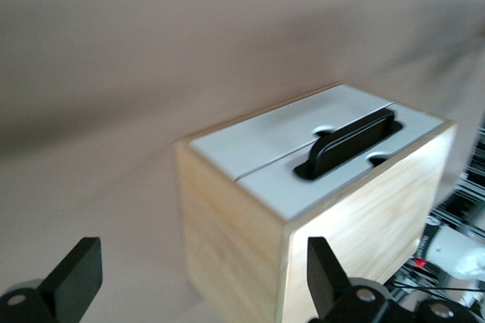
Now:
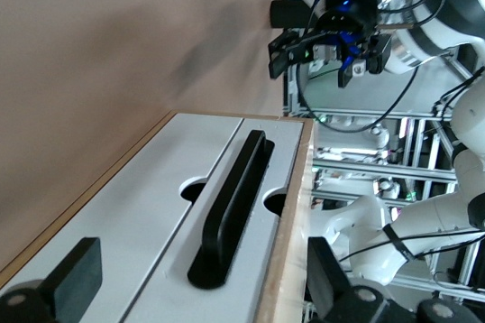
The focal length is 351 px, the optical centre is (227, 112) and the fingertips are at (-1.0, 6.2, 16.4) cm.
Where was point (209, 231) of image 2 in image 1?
[313, 151]
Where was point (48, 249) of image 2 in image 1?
[223, 130]
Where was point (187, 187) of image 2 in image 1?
[319, 131]
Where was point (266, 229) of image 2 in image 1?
[358, 170]
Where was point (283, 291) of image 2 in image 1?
[348, 201]
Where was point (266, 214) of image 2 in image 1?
[364, 163]
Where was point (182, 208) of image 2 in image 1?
[309, 139]
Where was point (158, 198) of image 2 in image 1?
[298, 128]
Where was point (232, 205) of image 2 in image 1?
[335, 144]
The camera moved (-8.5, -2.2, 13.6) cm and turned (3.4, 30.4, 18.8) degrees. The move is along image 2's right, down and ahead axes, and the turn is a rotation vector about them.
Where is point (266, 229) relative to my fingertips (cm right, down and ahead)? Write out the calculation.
In image 1: (358, 170)
Lens distortion: small
With the camera's turn undone = (358, 170) rotated by (-3.4, -30.4, -18.8) degrees = (183, 174)
Parallax in x = 183 - 266 = -83 px
Pixels from centre = 183 - 227 = -44 px
Depth = (focal length * move right - pixels from centre * move ahead) / parallax = (351 * (-8.5) - (-44) * 13.6) / (-83) = (-2983.5 - (-598.4)) / (-83) = -2385.1 / (-83) = 28.7 cm
Right of the camera = (x - centre x) * depth / focal length = (266 - 227) * 28.7 / 351 = 3.2 cm
Down from the camera = (y - centre y) * depth / focal length = (229 - 112) * 28.7 / 351 = 9.6 cm
From the fingertips = (right, down, depth) - fingertips = (3.2, 9.6, 28.7) - (-1.0, 6.2, 16.4) = (4.2, 3.4, 12.3) cm
Between the fingers? no
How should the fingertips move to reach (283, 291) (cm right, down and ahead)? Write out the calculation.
In image 1: (348, 201)
Lens distortion: small
With the camera's turn undone = (348, 201) rotated by (-3.4, -30.4, -18.8) degrees = (185, 206)
Parallax in x = 185 - 283 = -98 px
Pixels from centre = 185 - 227 = -42 px
Depth = (focal length * move right - pixels from centre * move ahead) / parallax = (351 * (-8.5) - (-42) * 13.6) / (-98) = (-2983.5 - (-571.2)) / (-98) = -2412.3 / (-98) = 24.6 cm
Right of the camera ≈ 4.0 cm
Down from the camera ≈ 12.7 cm
From the fingertips = (right, down, depth) - fingertips = (4.0, 12.7, 24.6) - (-1.0, 6.2, 16.4) = (5.0, 6.5, 8.2) cm
Between the fingers? no
